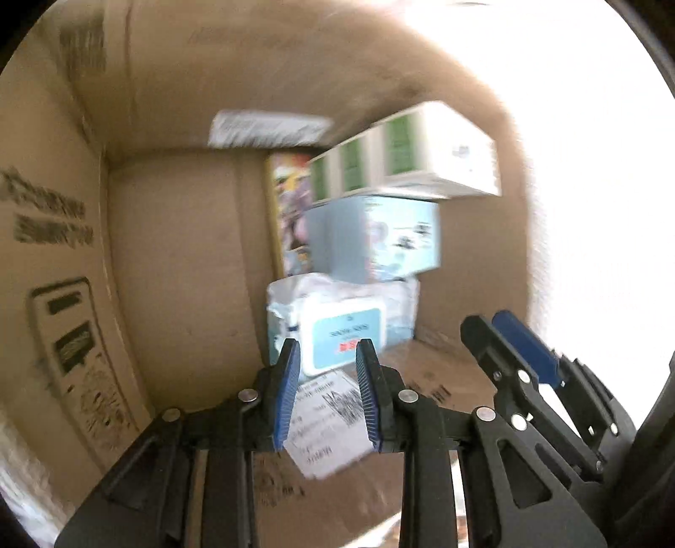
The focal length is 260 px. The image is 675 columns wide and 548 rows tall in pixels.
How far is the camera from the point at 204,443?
0.054 meters
